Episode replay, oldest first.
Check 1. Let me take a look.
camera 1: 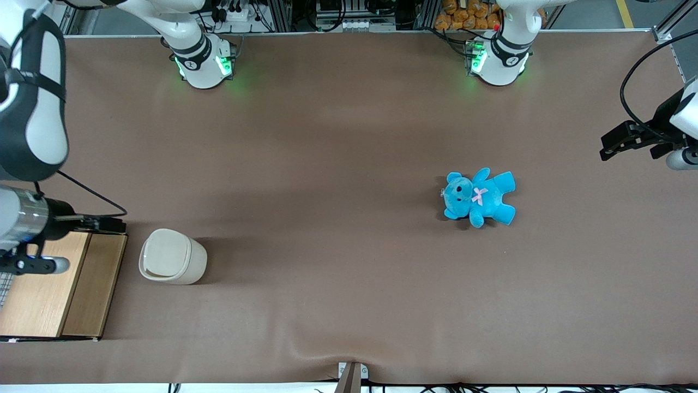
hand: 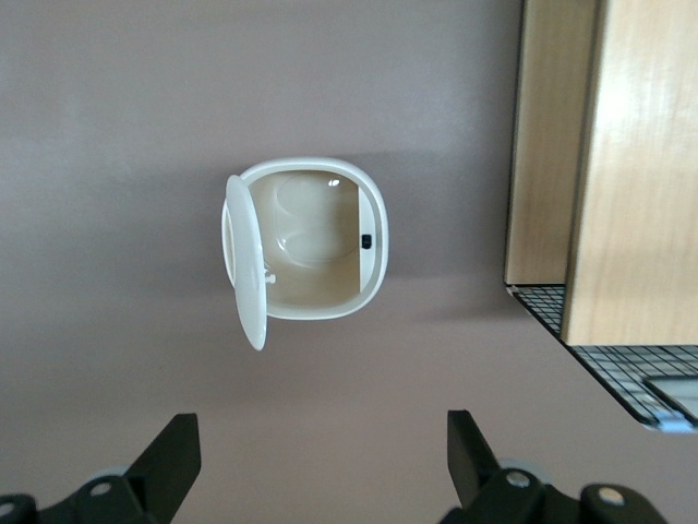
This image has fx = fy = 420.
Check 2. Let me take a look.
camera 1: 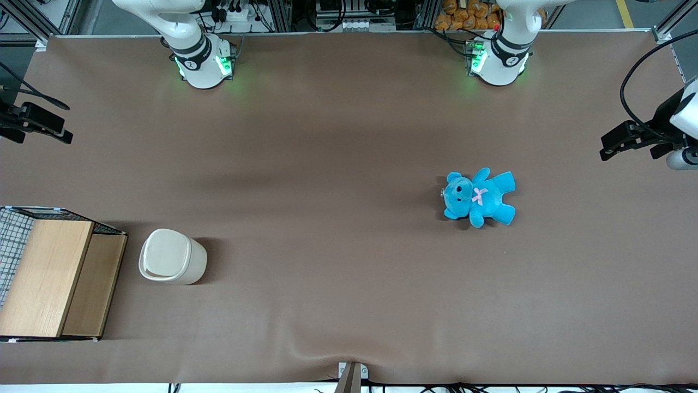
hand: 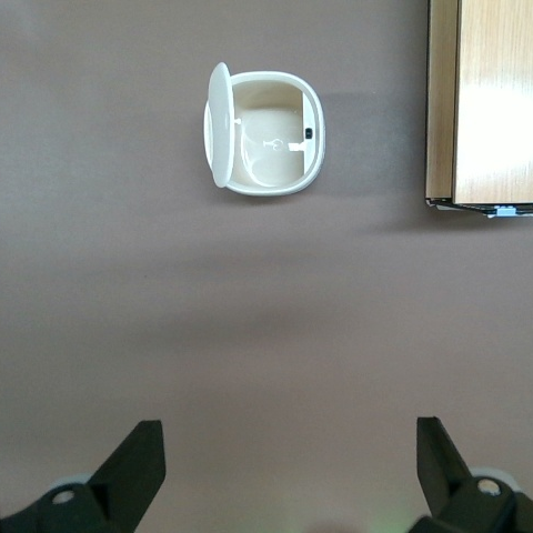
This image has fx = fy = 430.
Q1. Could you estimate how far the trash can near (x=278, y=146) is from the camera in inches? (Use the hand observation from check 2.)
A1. 19.8 inches

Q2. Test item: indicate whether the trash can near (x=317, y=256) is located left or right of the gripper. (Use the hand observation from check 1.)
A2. left

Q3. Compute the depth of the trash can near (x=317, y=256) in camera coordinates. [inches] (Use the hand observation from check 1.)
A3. 18.3 inches

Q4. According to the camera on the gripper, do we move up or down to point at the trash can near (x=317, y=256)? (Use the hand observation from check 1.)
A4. up

